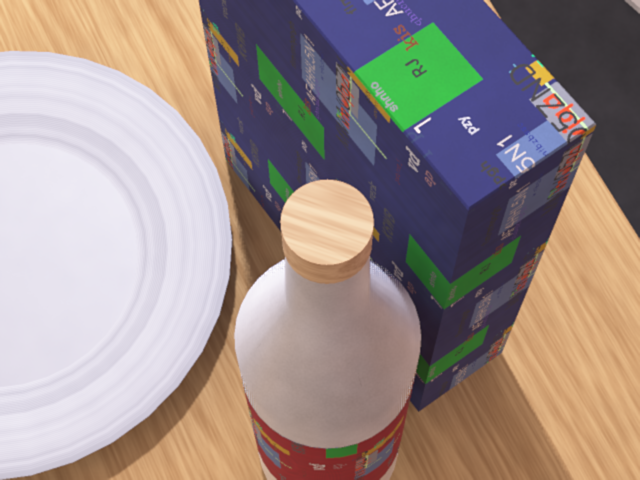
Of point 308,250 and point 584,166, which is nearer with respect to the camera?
point 308,250

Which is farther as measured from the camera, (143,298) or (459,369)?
(143,298)

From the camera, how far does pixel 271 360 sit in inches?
18.95

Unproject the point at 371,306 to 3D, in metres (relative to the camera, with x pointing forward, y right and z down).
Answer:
(0.463, 0.019, 0.025)

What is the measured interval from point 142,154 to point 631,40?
1.105 meters

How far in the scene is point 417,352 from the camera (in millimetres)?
504

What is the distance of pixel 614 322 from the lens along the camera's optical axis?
0.707 m

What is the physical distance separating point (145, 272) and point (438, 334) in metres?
0.215

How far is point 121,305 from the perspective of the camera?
0.709 meters

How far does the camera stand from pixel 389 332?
1.570ft

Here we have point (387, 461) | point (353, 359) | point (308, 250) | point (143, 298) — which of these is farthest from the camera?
point (143, 298)

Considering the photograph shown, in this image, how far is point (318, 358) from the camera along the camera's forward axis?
1.531 ft

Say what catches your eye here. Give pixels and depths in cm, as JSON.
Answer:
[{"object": "bottle", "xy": [327, 345], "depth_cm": 46.1}]

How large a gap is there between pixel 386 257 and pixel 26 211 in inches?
10.37

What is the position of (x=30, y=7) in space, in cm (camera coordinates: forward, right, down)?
(79.2, -18.3, -14.7)

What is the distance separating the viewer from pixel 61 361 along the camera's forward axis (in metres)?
0.696

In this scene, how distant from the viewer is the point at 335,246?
40.0 cm

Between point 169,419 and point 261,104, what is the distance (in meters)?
0.193
